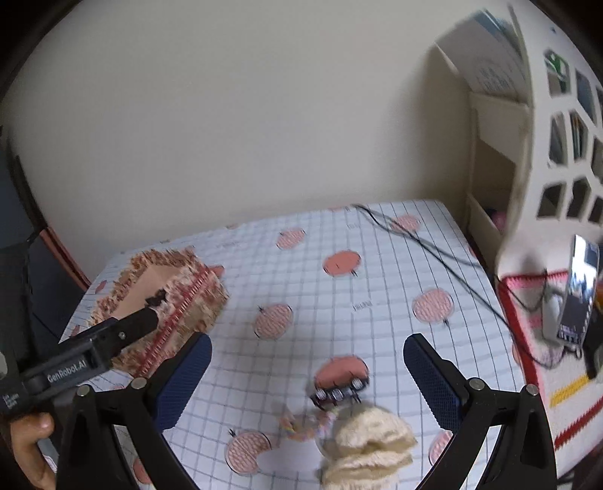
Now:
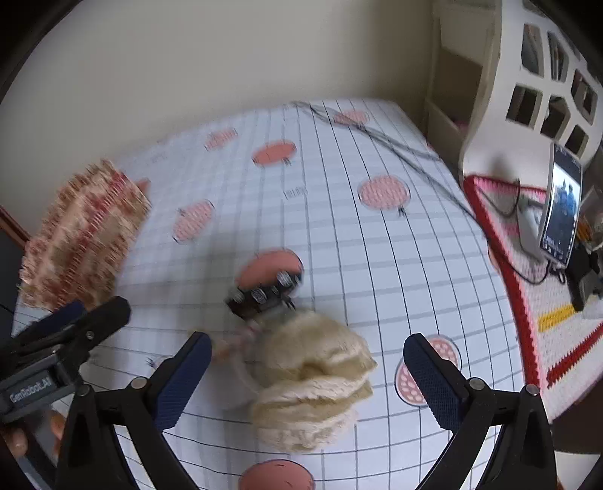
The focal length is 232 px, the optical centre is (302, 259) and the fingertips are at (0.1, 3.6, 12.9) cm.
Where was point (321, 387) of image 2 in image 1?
[378, 457]
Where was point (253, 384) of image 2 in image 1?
[329, 456]
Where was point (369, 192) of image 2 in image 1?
[421, 306]
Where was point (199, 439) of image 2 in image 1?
out of view
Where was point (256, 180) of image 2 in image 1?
[328, 290]
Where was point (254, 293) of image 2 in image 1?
[333, 392]
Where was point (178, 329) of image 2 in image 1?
[262, 411]
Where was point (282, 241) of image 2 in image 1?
[352, 349]
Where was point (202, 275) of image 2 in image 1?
[285, 371]
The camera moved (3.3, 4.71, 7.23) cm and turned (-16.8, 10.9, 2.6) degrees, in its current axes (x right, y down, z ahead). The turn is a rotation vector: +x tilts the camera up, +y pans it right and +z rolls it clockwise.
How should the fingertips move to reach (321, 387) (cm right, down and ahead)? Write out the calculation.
In image 1: (378, 457)
Lens distortion: too large to triangulate
Depth by eye: about 13.5 cm
Right of the camera: about 1.3 cm
Down from the camera: about 8.4 cm
Offset = (right, down, depth) - fingertips = (1.3, 8.4, 13.5) - (0.1, 3.6, 12.9) = (1.2, 4.8, 0.6) cm
Is that point where the fingertips would close? no
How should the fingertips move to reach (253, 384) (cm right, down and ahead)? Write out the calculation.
In image 1: (329, 456)
Lens distortion: too large to triangulate
Depth by eye: about 17.2 cm
Right of the camera: about -4.1 cm
Down from the camera: about 10.6 cm
Offset = (right, down, depth) - fingertips = (-4.1, 10.6, 17.2) - (0.1, 3.6, 12.9) = (-4.2, 7.0, 4.3) cm
Is that point where the fingertips would close? no
